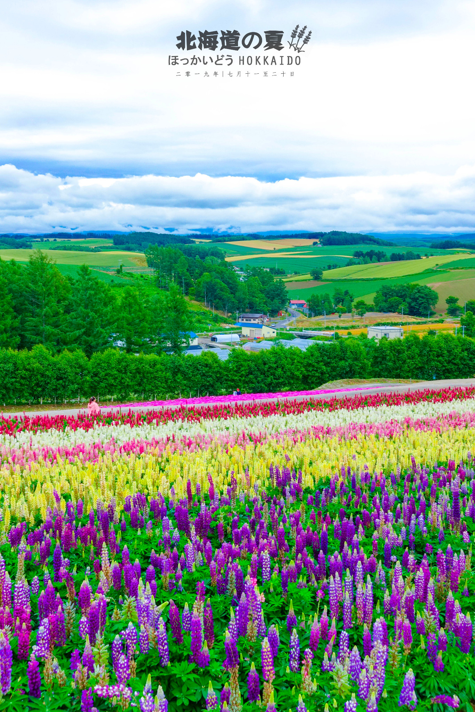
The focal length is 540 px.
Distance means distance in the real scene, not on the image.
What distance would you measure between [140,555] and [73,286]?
2287 inches

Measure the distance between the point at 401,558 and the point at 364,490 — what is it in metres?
2.49

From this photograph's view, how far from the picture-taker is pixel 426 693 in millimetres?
3891

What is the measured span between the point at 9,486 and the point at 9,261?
206 feet

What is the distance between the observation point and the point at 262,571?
17.7 ft

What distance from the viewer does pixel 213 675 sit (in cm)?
402

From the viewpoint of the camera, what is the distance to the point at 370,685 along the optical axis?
3.69 metres

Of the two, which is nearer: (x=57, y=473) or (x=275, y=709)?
(x=275, y=709)

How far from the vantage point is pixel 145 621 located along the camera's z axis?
4289mm

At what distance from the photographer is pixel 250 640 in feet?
14.4

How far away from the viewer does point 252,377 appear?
36.7m

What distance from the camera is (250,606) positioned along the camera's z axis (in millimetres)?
4520

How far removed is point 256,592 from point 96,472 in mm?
5221

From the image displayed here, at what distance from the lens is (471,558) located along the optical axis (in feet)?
20.0

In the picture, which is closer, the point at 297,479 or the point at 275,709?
the point at 275,709

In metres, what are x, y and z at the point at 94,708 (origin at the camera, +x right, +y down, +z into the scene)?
(-0.93, 2.28, 3.48)

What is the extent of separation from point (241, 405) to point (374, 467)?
12319 mm

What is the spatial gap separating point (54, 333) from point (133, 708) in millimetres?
55951

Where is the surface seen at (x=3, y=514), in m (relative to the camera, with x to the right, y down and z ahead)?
(-3.24, 2.19, 7.43)

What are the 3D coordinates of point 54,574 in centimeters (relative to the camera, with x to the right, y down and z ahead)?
(-194, 233, 572)

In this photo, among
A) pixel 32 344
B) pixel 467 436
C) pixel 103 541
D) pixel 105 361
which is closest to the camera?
pixel 103 541

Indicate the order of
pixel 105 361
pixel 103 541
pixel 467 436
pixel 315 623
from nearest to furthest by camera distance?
pixel 315 623, pixel 103 541, pixel 467 436, pixel 105 361

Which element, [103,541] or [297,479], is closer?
[103,541]
